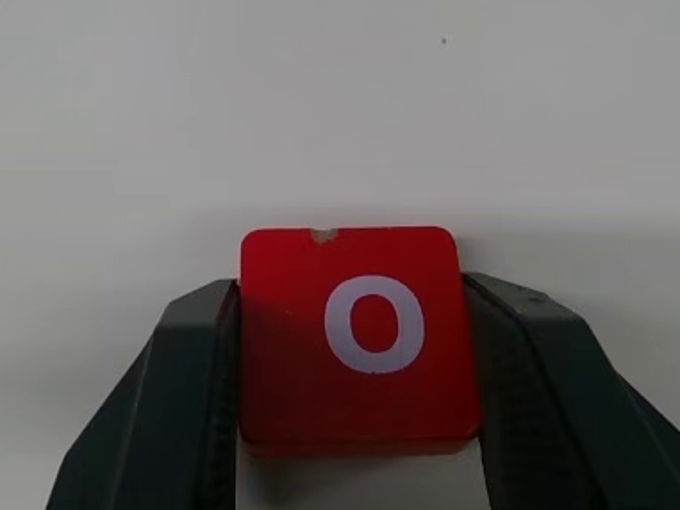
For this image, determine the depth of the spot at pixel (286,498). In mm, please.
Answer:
Around 102 millimeters
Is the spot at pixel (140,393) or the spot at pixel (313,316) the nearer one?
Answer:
The spot at pixel (140,393)
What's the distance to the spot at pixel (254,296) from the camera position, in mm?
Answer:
Around 93 millimeters
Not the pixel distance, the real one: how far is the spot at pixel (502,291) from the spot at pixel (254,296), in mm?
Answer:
Around 32 millimeters
